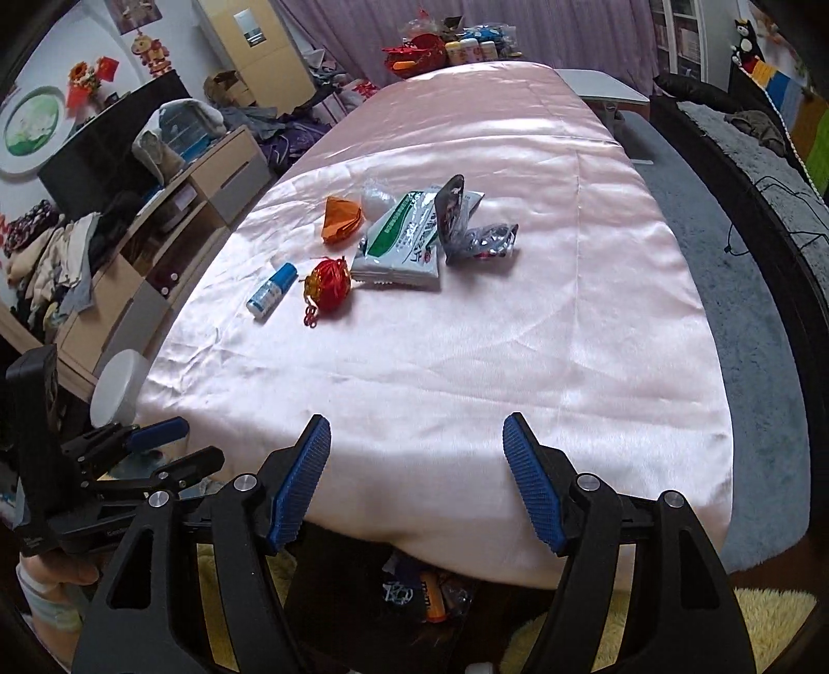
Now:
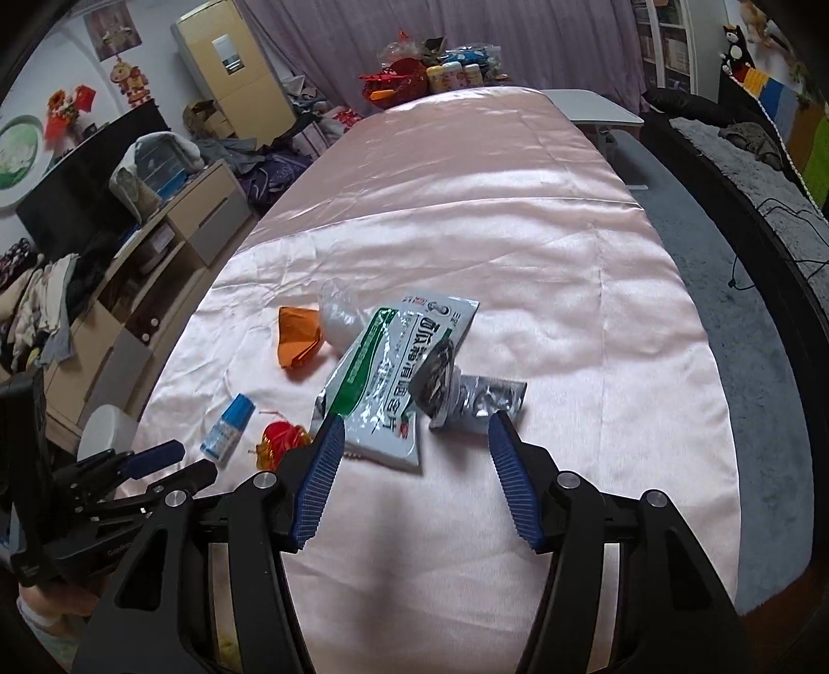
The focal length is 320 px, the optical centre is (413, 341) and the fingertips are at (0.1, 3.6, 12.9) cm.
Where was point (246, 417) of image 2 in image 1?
[289, 282]
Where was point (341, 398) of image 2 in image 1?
[379, 242]
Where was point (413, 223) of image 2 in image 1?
[433, 152]
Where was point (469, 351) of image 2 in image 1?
[476, 219]
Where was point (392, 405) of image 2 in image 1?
[419, 245]
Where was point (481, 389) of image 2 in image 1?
[485, 231]
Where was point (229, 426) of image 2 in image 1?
[275, 285]
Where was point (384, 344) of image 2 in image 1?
[412, 211]
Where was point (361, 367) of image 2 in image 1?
[395, 224]
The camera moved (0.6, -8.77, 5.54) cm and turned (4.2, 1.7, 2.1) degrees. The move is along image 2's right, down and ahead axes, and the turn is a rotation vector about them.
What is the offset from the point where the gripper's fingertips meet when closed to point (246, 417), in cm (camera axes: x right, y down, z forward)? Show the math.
Match in image 1: (289, 282)
Lens distortion: too large to triangulate
Depth ≈ 21.3 cm
Right of the camera ≈ -12.6 cm
Down from the camera ≈ 5.7 cm
From the fingertips = (right, down, depth) − fingertips = (-12.6, 5.7, 21.3) − (0.1, 3.6, 12.9) = (-12.7, 2.1, 8.4) cm
Between the fingers? no
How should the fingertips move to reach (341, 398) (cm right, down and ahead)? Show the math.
Match in image 1: (379, 242)
Lens distortion: small
Corrected for the turn = (379, 242) rotated by (-4.2, -1.7, -2.1) degrees = (367, 268)
Disparity in y = 268 − 398 = -130 px
Pixels from centre = 268 − 341 = -73 px
Depth = (focal length × move down − pixels from centre × move ahead) / disparity = (320 × (-8.77) − (-73) × 5.54) / (-130) = (-2806.4 − (-404.42)) / (-130) = -2401.98 / (-130) = 18.5 cm
Right of the camera ≈ -4.3 cm
Down from the camera ≈ 3.4 cm
From the fingertips = (right, down, depth) − fingertips = (-4.3, 3.4, 18.5) − (0.1, 3.6, 12.9) = (-4.4, -0.2, 5.6) cm
Between the fingers? no
